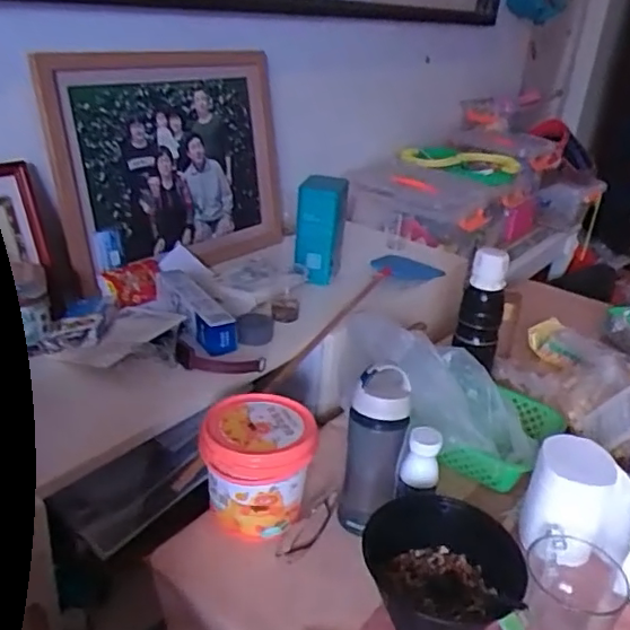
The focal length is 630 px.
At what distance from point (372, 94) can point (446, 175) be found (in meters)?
0.289

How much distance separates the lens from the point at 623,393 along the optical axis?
2.983 ft

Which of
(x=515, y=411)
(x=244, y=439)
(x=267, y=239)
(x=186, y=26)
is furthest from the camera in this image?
(x=267, y=239)

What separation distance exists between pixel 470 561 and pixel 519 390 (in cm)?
36.0

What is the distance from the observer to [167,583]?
685mm

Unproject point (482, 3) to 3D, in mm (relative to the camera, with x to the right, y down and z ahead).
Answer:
(474, -879, 1790)

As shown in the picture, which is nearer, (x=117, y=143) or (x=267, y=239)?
(x=117, y=143)

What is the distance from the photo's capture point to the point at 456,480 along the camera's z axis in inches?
34.56

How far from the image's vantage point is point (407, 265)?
1257 mm

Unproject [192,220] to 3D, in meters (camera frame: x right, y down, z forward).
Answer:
(-0.223, -0.172, 1.155)

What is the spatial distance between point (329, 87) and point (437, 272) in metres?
0.578

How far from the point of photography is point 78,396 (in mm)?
851

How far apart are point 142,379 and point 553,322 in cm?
77.2

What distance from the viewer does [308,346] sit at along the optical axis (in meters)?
1.002

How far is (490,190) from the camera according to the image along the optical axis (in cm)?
155.2

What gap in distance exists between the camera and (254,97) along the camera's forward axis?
1.215m

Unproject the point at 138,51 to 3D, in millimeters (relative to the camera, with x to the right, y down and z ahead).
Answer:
(-285, -426, 1023)

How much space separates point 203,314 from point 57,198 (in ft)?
0.986

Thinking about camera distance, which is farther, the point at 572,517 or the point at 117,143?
the point at 117,143

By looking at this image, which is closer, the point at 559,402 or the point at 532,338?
the point at 559,402

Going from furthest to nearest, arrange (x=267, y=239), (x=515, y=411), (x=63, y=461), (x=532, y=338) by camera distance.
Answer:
(x=267, y=239) → (x=532, y=338) → (x=515, y=411) → (x=63, y=461)

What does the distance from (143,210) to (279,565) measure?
2.101 ft

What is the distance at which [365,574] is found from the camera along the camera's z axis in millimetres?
709
